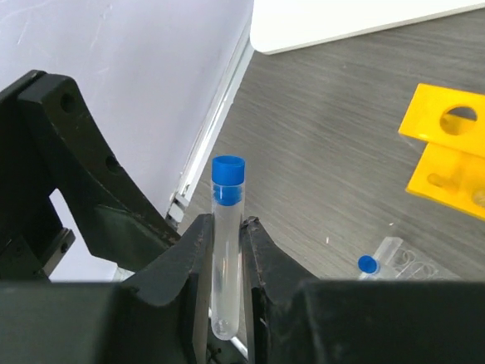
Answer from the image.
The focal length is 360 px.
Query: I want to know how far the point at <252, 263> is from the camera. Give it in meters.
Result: 0.094 meters.
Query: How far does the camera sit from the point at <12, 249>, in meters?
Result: 0.143 meters.
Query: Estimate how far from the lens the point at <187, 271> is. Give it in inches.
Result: 3.4 inches.
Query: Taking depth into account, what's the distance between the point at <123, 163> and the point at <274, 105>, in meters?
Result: 0.244 meters.
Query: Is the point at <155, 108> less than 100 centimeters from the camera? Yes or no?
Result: Yes.
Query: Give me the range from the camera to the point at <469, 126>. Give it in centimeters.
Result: 24.5 centimeters.
